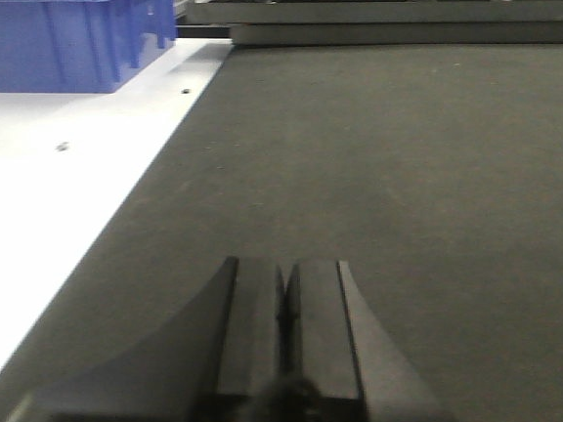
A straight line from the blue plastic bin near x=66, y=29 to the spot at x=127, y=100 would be 138 millimeters long.
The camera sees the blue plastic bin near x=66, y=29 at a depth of 749 millimeters.
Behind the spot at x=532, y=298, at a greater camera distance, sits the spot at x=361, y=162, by 189 millimeters.
